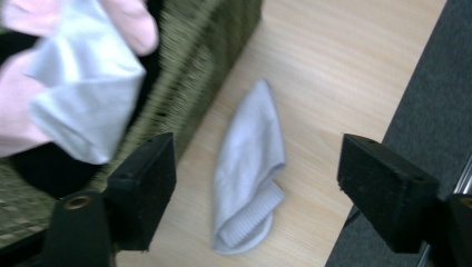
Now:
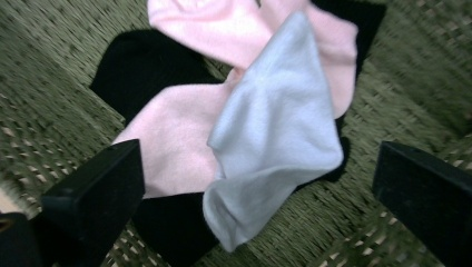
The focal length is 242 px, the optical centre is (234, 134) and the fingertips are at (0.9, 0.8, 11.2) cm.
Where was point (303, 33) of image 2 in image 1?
out of view
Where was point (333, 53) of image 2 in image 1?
[133, 12]
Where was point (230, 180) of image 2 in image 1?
[47, 92]
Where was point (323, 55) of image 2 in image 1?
[125, 14]
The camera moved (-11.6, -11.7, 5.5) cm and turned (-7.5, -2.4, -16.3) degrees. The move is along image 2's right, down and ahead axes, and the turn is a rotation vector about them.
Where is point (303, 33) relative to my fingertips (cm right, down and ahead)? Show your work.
Match in image 1: out of view, so can't triangulate
Depth ≈ 13.2 cm
Right of the camera = (x - centre x) * depth / focal length = (303 - 234) * 13.2 / 242 = 3.8 cm
Down from the camera = (y - centre y) * depth / focal length = (33 - 134) * 13.2 / 242 = -5.5 cm
From the fingertips = (right, down, depth) - fingertips = (3.8, -5.5, 13.2) - (0.9, 0.8, 11.2) = (2.9, -6.3, 2.0) cm
Between the fingers? no
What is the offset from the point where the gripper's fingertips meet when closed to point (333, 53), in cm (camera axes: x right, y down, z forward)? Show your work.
Match in image 1: (133, 12)
Lens distortion: small
With the camera's turn undone = (133, 12) rotated by (7.5, 2.4, 16.3) degrees = (182, -53)
Disparity in x = 182 - 333 = -151 px
Pixels from centre = 182 - 234 = -52 px
Depth = (focal length * move right - pixels from centre * move ahead) / disparity = (242 * (-11.6) - (-52) * 5.5) / (-151) = (-2807.2 - (-286)) / (-151) = -2521.2 / (-151) = 16.7 cm
Right of the camera = (x - centre x) * depth / focal length = (333 - 234) * 16.7 / 242 = 6.8 cm
Down from the camera = (y - centre y) * depth / focal length = (53 - 134) * 16.7 / 242 = -5.6 cm
From the fingertips = (right, down, depth) - fingertips = (6.8, -5.6, 16.7) - (0.9, 0.8, 11.2) = (5.9, -6.4, 5.5) cm
Between the fingers? no
